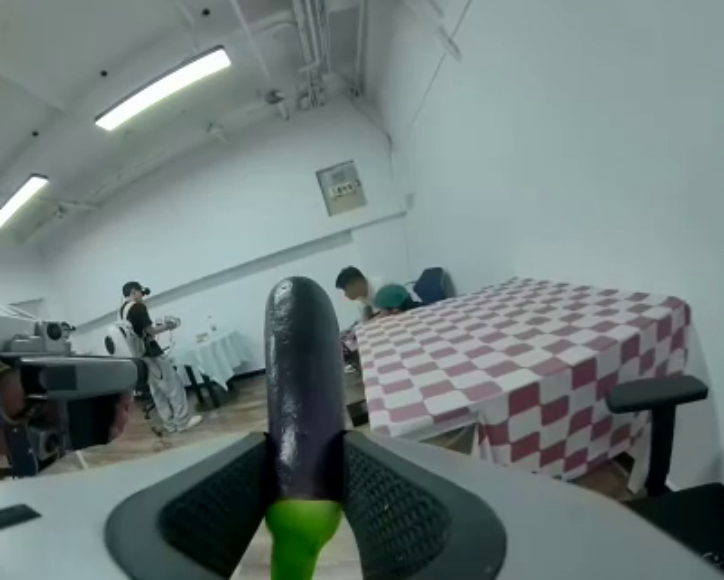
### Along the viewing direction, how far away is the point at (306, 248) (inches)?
Around 127 inches.

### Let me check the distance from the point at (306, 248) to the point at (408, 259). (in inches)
Around 48 inches.

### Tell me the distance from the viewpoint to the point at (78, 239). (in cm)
The point at (78, 239) sits about 280 centimeters away.

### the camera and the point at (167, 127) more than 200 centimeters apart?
yes

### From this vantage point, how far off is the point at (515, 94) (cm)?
It's roughly 102 centimeters from the lens.

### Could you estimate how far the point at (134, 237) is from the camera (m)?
It's roughly 2.91 meters from the lens.

